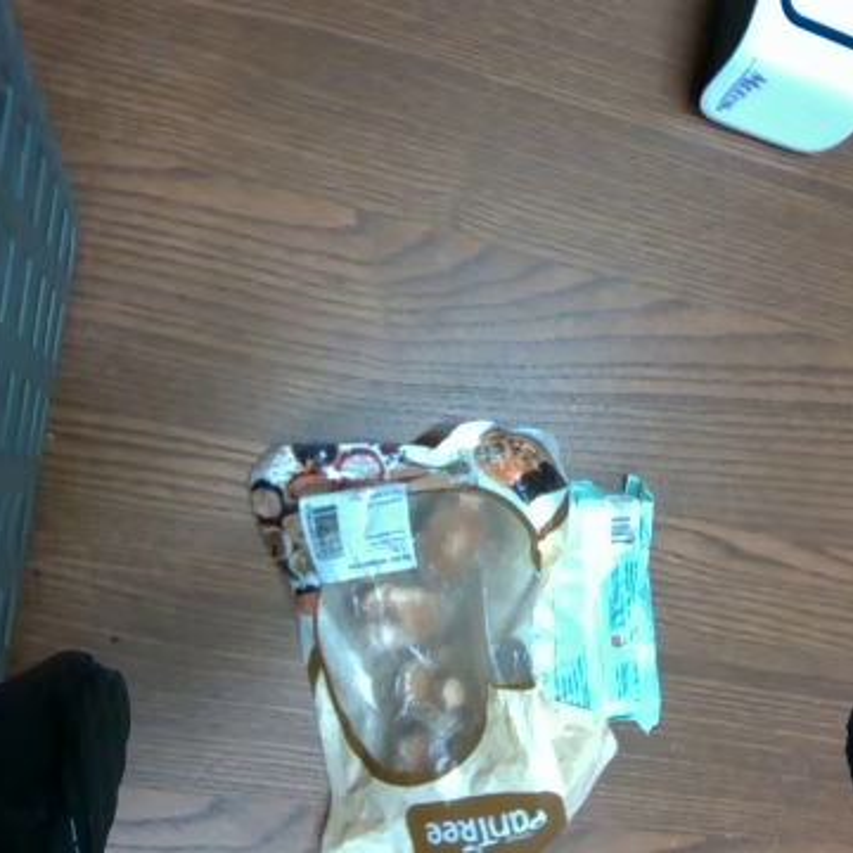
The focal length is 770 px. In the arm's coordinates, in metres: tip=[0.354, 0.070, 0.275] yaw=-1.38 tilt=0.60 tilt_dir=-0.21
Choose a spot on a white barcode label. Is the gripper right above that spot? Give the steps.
White barcode label: at (354, 522)
Spot straight below the gripper: (330, 555)
Offset right in the picture ≈ 0.010 m
Offset up in the picture ≈ 0.014 m
Picture right, in the arm's axes = (cos(yaw), sin(yaw)) = (cos(-1.38), sin(-1.38)) = (0.190, -0.982)
Picture up, in the arm's axes = (-sin(yaw), cos(yaw)) = (0.982, 0.190)
Move = offset right × picture right + offset up × picture up = 0.010 × (0.190, -0.982) + 0.014 × (0.982, 0.190) = (0.016, -0.007) m
New position = tip + move = (0.354, 0.070) + (0.016, -0.007) = (0.370, 0.063) m
Length of the move = √(0.016² + (-0.007)²) = 0.017 m
Lined up (within 0.02 m)? 0.017 < 0.02, so yes
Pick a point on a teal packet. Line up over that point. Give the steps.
Teal packet: at (598, 638)
Spot straight below the gripper: (330, 555)
Offset right in the picture ≈ 0.129 m
Offset up in the picture ≈ -0.041 m
Picture right, in the arm's axes = (cos(yaw), sin(yaw)) = (cos(-1.38), sin(-1.38)) = (0.190, -0.982)
Picture up, in the arm's axes = (-sin(yaw), cos(yaw)) = (0.982, 0.190)
Move = offset right × picture right + offset up × picture up = 0.129 × (0.190, -0.982) + (-0.041) × (0.982, 0.190) = (-0.016, -0.134) m
New position = tip + move = (0.354, 0.070) + (-0.016, -0.134) = (0.338, -0.064) m
Length of the move = √((-0.016)² + (-0.134)²) = 0.135 m
Lined up before the move (within 0.02 m)? 0.135 ≥ 0.02, so no
